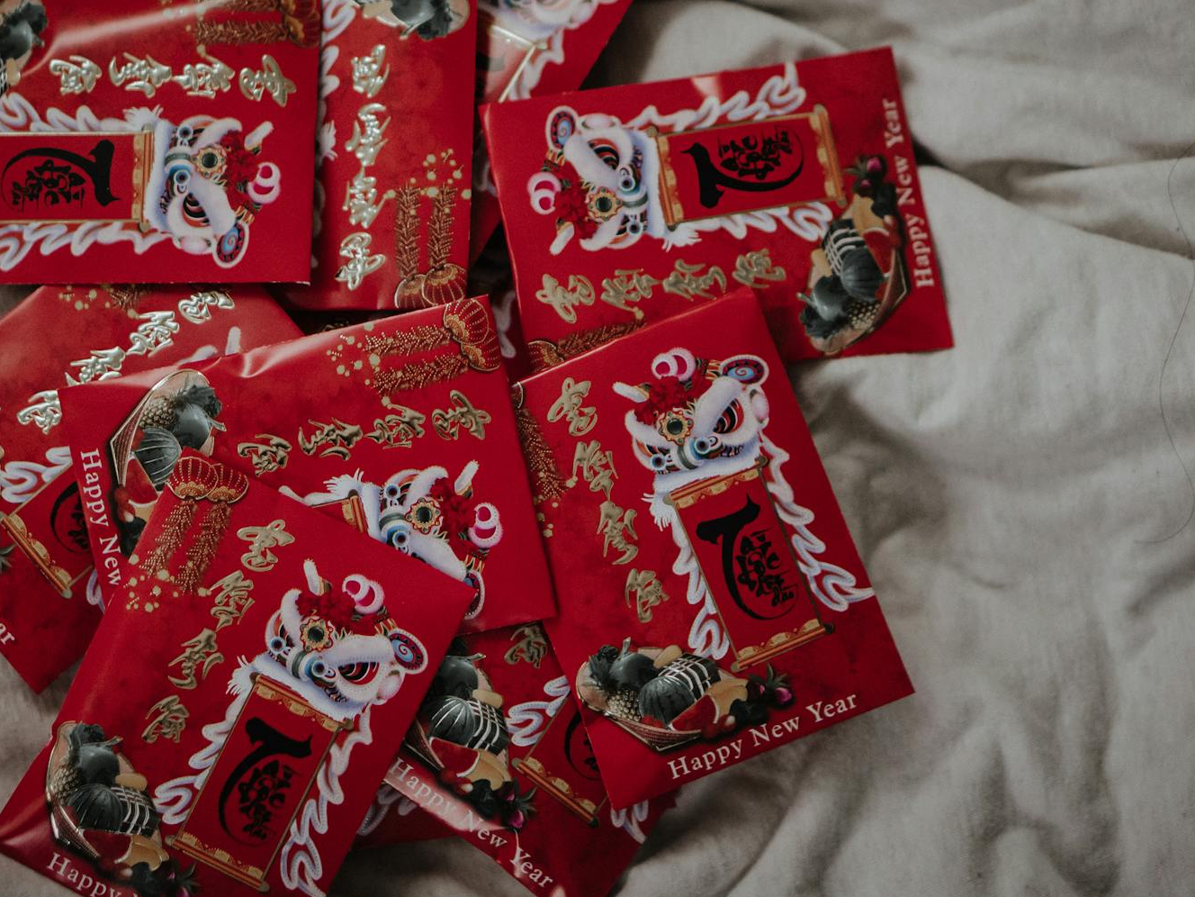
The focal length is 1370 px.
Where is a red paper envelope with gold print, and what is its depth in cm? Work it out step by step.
Location: (698, 554)
Edge pixels: (646, 329), (743, 757)
Span in the image = √((743 − 646)² + (757 − 329)²) = 439 px
True span ≈ 11.3 cm
Depth = focal length × true span / span in the image = 1370 × 11.3 / 439 = 35.3 cm
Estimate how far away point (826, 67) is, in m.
0.375
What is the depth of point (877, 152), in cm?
37.4
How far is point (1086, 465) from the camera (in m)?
0.356
